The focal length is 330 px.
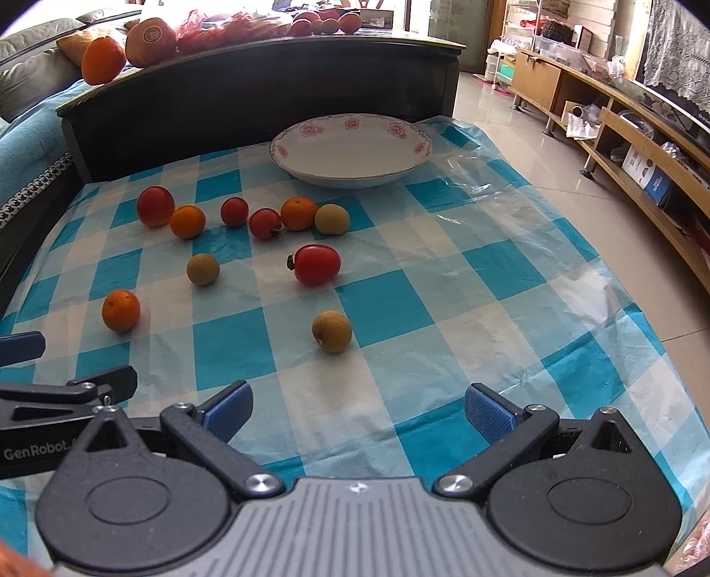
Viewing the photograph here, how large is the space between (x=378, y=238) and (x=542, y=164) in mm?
1139

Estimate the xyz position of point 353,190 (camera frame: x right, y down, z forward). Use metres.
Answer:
(-0.004, -0.122, 0.329)

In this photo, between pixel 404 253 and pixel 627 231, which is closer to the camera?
pixel 404 253

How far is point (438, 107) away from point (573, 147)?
1.289 meters

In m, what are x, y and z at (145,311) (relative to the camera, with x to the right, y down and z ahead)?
(-0.172, 0.003, 0.228)

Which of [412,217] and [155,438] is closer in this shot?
[155,438]

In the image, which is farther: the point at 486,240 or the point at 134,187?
the point at 134,187

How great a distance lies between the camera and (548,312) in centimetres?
22.6

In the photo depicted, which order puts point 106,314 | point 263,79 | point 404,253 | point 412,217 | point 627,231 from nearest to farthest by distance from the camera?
1. point 106,314
2. point 404,253
3. point 412,217
4. point 263,79
5. point 627,231

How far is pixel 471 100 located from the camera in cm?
156.0

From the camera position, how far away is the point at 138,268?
258 millimetres

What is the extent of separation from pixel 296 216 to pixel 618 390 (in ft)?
0.967

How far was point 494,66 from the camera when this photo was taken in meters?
1.768

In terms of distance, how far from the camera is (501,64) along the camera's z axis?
5.307 feet

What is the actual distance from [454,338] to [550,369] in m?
0.073

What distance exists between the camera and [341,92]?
0.387 metres

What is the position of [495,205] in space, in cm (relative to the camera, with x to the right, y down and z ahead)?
(14.2, -10.5, 30.8)

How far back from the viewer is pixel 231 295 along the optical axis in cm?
24.3

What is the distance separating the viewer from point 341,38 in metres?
0.319

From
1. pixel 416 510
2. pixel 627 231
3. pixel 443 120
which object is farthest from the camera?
pixel 627 231

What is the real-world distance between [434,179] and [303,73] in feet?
0.759

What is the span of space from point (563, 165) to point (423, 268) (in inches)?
49.02

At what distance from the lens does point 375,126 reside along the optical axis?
1.272 ft
